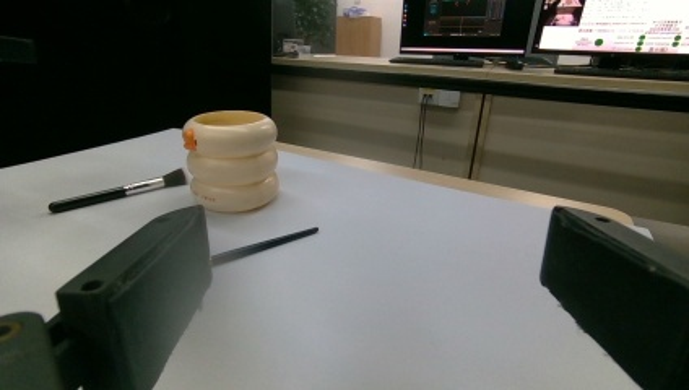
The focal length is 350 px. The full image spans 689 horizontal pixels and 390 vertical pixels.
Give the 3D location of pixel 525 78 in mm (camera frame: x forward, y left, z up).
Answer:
(1070, -554, 352)

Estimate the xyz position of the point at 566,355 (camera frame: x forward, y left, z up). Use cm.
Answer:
(22.9, -14.6, -10.6)

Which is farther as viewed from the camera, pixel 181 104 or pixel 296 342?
pixel 181 104

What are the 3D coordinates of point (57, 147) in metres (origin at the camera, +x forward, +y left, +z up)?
(1.211, 0.991, 0.163)

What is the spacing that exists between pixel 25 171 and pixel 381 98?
4.372ft

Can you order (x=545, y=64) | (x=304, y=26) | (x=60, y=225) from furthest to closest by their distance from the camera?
1. (x=304, y=26)
2. (x=545, y=64)
3. (x=60, y=225)

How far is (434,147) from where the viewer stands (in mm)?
1570

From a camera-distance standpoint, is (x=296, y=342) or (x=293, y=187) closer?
(x=296, y=342)

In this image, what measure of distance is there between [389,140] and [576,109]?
74.3cm

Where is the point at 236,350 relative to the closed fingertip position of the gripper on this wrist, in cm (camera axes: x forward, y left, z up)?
(11.4, 7.8, -9.4)

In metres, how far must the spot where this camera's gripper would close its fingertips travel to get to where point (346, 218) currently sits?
0.283

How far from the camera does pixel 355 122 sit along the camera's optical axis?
5.605ft

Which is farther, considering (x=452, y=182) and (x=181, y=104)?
(x=181, y=104)

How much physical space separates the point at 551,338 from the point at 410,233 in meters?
0.158

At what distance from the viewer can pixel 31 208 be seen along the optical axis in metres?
0.396

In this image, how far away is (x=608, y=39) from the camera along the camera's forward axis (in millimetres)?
1402

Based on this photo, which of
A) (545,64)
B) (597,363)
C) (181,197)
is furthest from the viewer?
(545,64)

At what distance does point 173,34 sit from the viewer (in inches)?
59.34

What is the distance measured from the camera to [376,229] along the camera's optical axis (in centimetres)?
37.4

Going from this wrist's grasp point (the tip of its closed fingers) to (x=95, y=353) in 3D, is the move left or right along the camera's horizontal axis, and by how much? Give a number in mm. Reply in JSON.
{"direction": "left", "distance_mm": 49}

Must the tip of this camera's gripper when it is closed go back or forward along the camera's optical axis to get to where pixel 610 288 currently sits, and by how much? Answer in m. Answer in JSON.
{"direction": "back", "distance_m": 0.038}

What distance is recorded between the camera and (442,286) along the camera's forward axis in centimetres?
29.0

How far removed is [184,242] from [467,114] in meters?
1.537

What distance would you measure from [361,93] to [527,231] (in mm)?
1369

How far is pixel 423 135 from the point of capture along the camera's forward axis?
157.2cm

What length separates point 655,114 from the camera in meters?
1.210

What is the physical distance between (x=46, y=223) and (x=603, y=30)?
183.5cm
